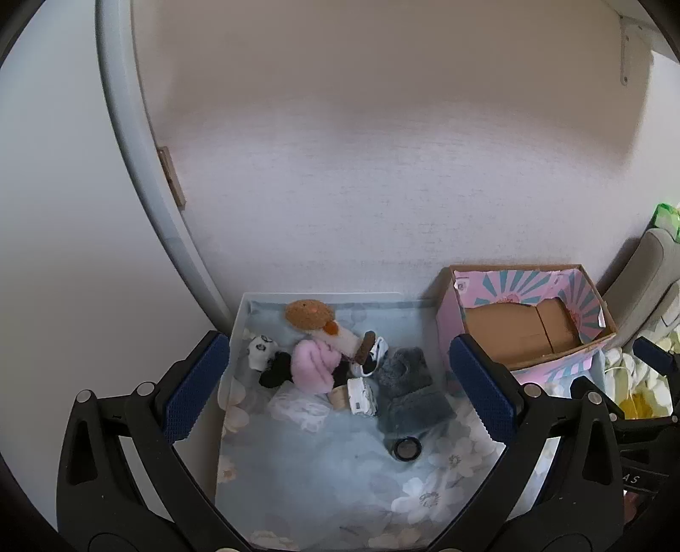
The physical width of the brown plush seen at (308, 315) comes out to 5 cm.
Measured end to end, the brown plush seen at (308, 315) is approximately 7 cm.
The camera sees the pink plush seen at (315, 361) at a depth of 35 cm.
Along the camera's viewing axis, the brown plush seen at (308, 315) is 38 cm out.
